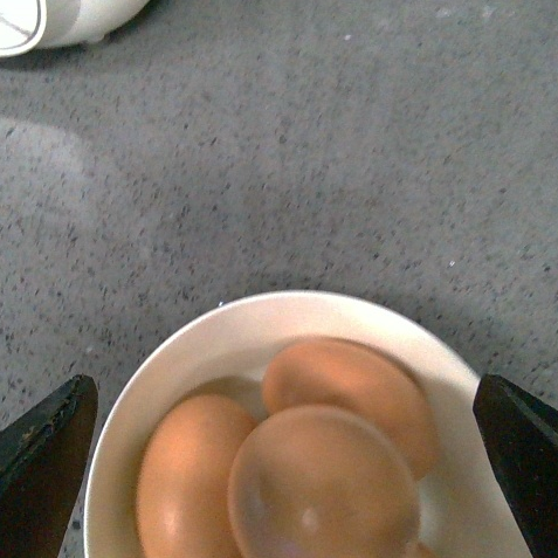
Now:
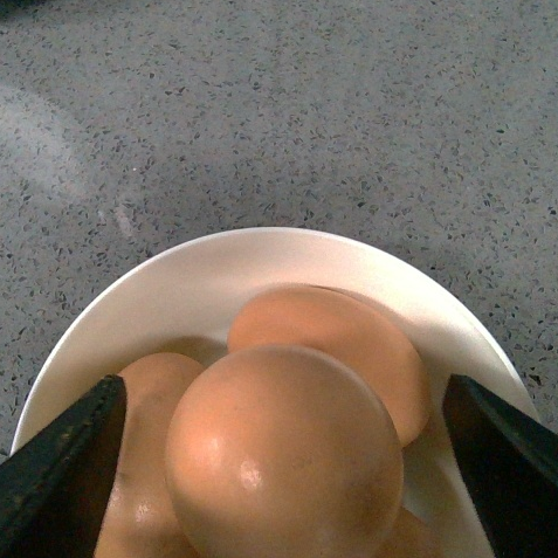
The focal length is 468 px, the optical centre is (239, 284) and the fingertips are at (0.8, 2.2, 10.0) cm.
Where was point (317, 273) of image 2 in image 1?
[339, 330]
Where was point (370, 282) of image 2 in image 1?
[383, 336]
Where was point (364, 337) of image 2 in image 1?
[380, 388]
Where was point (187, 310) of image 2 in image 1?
[224, 357]
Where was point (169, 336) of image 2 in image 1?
[208, 378]
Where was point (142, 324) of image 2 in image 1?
[185, 371]
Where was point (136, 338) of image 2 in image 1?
[180, 383]
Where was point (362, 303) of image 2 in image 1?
[376, 354]
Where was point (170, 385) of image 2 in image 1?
[216, 426]
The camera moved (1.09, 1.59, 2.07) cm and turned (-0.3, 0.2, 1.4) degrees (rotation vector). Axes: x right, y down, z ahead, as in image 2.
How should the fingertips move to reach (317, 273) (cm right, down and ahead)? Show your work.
Match in image 1: (339, 330)
Lens distortion: small
With the camera's turn undone = (339, 330) rotated by (0.3, -0.2, -1.4) degrees = (338, 325)
Parallax in y = 325 − 273 = 52 px
Pixels from centre = 325 − 284 = 41 px
Depth = (focal length × move down − pixels from centre × move ahead) / parallax = (468 × 1.59 − 41 × 2.07) / 52 = (744.12 − 84.87) / 52 = 659.25 / 52 = 12.7 cm
Right of the camera = (x − centre x) × depth / focal length = (317 − 239) × 12.7 / 468 = 2.1 cm
Down from the camera = (y − centre y) × depth / focal length = (273 − 284) × 12.7 / 468 = -0.3 cm
Offset = (right, down, depth) − fingertips = (2.1, -0.3, 12.7) − (0.8, 2.2, 10.0) = (1.3, -2.5, 2.7) cm
Is that point where the fingertips would close? no
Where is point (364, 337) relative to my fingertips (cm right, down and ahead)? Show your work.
Match in image 1: (380, 388)
Lens distortion: small
With the camera's turn undone = (380, 388) rotated by (0.3, -0.2, -1.4) degrees = (381, 382)
Parallax in y = 382 − 337 = 45 px
Pixels from centre = 382 − 284 = 98 px
Depth = (focal length × move down − pixels from centre × move ahead) / parallax = (468 × 1.59 − 98 × 2.07) / 45 = (744.12 − 202.86) / 45 = 541.26 / 45 = 12.0 cm
Right of the camera = (x − centre x) × depth / focal length = (364 − 239) × 12.0 / 468 = 3.2 cm
Down from the camera = (y − centre y) × depth / focal length = (337 − 284) × 12.0 / 468 = 1.4 cm
Offset = (right, down, depth) − fingertips = (3.2, 1.4, 12.0) − (0.8, 2.2, 10.0) = (2.4, -0.8, 2.0) cm
Is that point where the fingertips would close? no
